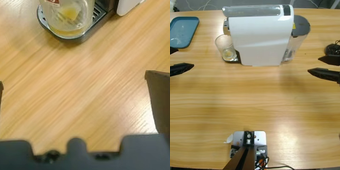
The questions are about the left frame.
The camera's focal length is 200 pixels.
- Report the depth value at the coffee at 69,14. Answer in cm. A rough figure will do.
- 23 cm.
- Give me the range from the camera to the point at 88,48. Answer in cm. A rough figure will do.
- Close to 30 cm.
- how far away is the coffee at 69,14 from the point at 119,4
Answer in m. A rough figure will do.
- Around 0.09 m, point to point.
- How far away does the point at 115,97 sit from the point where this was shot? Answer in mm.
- The point at 115,97 sits about 272 mm away.
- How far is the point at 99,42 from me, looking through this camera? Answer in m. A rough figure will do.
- I'd say 0.30 m.
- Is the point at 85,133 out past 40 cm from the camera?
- Nope.
